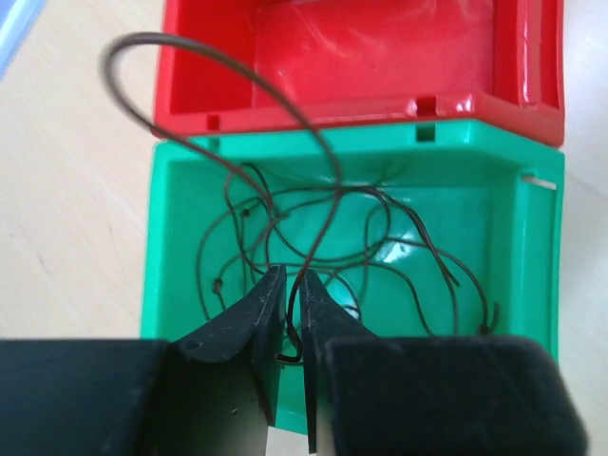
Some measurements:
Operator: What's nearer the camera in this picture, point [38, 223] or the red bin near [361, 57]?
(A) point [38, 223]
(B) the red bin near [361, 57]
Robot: B
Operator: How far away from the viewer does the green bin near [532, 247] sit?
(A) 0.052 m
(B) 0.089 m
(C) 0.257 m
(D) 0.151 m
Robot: D
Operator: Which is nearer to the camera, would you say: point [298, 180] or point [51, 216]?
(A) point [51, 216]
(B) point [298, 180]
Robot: B
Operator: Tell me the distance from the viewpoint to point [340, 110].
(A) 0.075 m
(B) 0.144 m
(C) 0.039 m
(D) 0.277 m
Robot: B
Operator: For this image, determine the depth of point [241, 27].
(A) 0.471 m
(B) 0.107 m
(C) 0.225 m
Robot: C
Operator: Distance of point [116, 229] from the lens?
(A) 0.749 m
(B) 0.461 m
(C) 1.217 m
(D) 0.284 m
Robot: D
